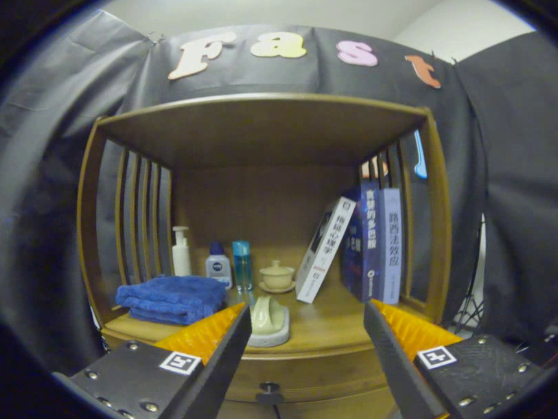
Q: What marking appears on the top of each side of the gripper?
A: A square black-and-white marker
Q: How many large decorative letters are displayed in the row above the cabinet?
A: There are four letters in the row.
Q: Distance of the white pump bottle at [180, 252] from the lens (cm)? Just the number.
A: 50.6
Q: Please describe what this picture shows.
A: A two-fingered gripper faces an open wooden cabinet holding a blue towel, bottles, a lidded cup and several books, with colourful letters on the dark covering above it.
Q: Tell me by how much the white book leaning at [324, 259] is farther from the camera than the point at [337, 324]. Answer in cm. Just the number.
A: 11.8
